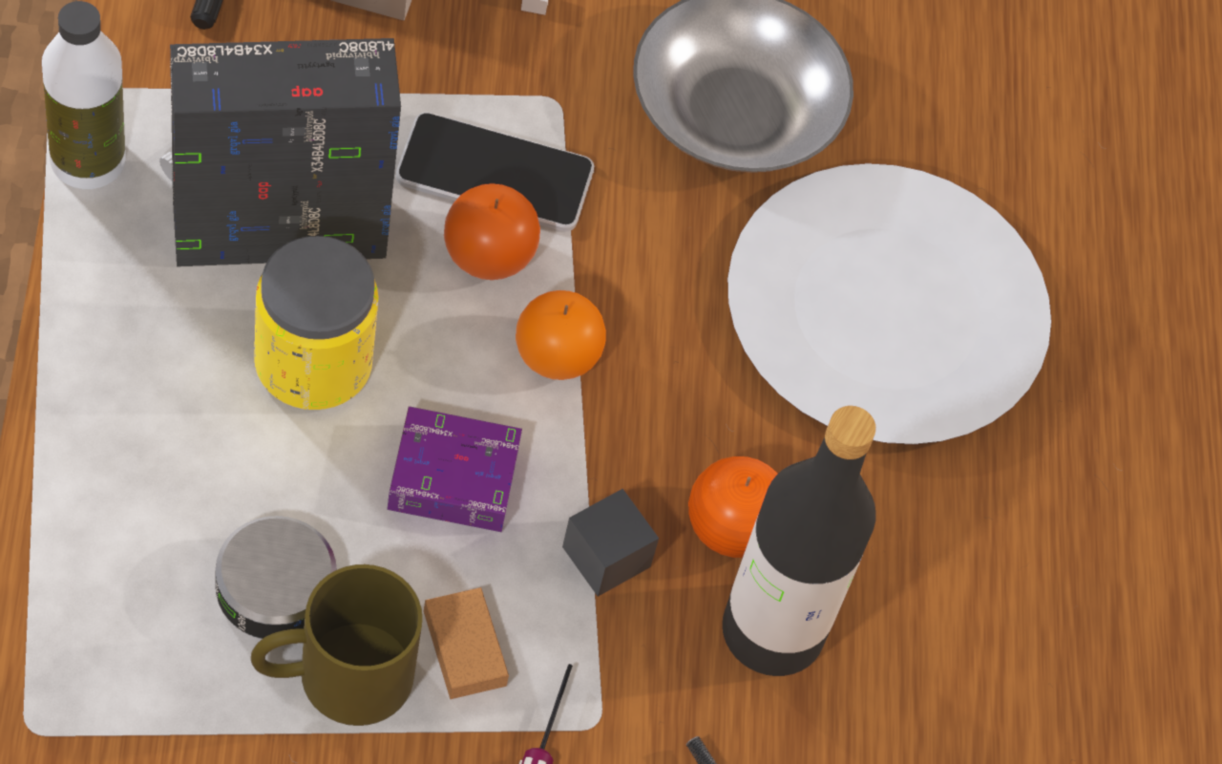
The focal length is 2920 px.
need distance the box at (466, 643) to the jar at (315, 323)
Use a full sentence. The Euclidean distance from the box at (466, 643) to the jar at (315, 323) measures 0.25 metres.
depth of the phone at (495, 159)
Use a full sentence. Along the camera's viewing axis, the phone at (495, 159) is 2.28 metres out.
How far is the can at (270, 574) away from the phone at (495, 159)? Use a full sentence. The can at (270, 574) and the phone at (495, 159) are 0.41 metres apart.
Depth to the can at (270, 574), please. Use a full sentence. From the viewpoint of this photo, the can at (270, 574) is 2.05 metres away.
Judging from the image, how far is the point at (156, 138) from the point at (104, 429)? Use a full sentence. The Euclidean distance from the point at (156, 138) to the point at (104, 429) measures 0.26 metres.
